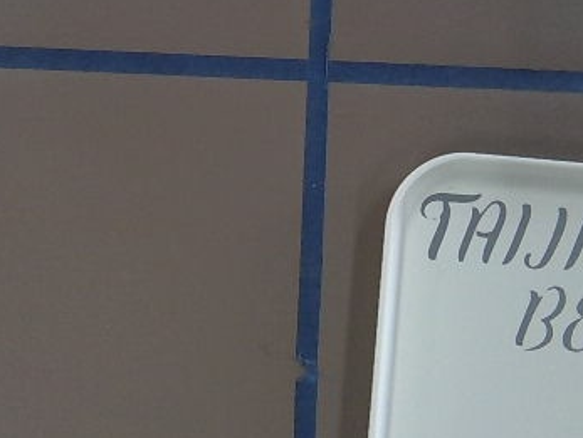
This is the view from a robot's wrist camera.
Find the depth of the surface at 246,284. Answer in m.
approx. 0.352m
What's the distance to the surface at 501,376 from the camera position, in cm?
approx. 35.6cm
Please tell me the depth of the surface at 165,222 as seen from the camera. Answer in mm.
approx. 351mm
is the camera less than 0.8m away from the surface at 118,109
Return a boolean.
true
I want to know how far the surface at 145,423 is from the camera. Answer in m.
approx. 0.348m
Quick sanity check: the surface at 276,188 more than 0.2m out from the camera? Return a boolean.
true
